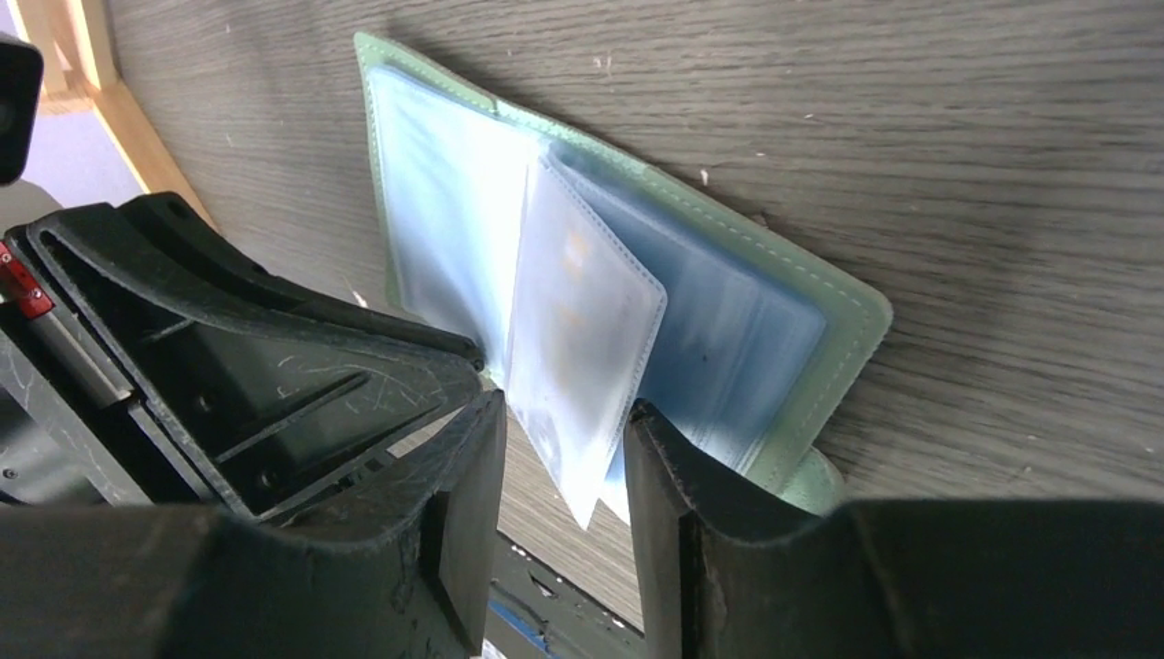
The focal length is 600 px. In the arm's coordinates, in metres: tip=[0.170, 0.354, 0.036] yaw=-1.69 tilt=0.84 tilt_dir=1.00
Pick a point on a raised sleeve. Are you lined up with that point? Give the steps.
Raised sleeve: at (582, 328)
Spot straight below the gripper: (584, 395)
Offset right in the image: about -0.001 m
Offset up in the image: about 0.019 m
Image right, in the arm's axes = (cos(yaw), sin(yaw)) = (cos(-1.69), sin(-1.69)) = (-0.119, -0.993)
Image up, in the arm's axes = (-sin(yaw), cos(yaw)) = (0.993, -0.119)
Move = offset right * image right + offset up * image up = -0.001 * (-0.119, -0.993) + 0.019 * (0.993, -0.119) = (0.019, -0.001) m
Target = tip + move = (0.170, 0.354) + (0.019, -0.001) = (0.189, 0.353) m
Length of the move = sqrt(0.019^2 + (-0.001)^2) = 0.019 m
Lined up (within 0.02 m)? 0.019 < 0.02, so yes
